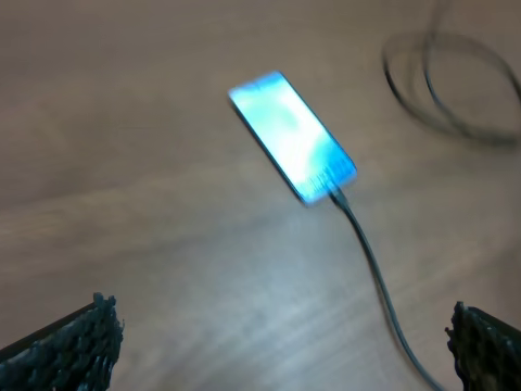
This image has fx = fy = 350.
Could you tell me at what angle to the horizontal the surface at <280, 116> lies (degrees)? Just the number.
1
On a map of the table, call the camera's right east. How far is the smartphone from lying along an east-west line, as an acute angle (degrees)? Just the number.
59
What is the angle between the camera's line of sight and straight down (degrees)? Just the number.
26
